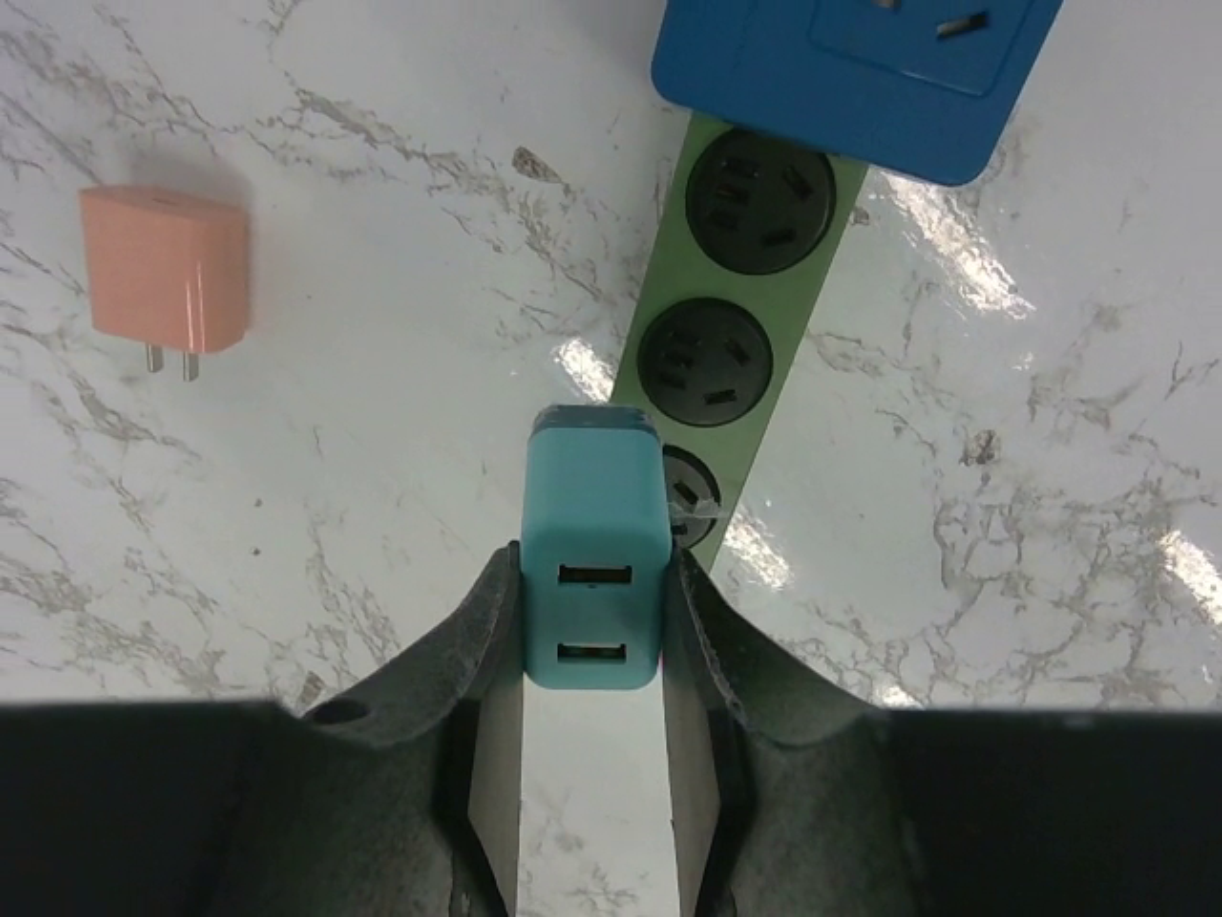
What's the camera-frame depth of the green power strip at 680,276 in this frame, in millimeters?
198 millimeters
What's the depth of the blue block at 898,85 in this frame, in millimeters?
120 millimeters
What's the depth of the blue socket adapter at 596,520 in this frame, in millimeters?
126 millimeters
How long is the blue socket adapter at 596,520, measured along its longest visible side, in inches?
2.2 inches
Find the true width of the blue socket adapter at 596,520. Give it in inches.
1.0 inches
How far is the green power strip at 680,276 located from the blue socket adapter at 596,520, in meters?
0.095 meters
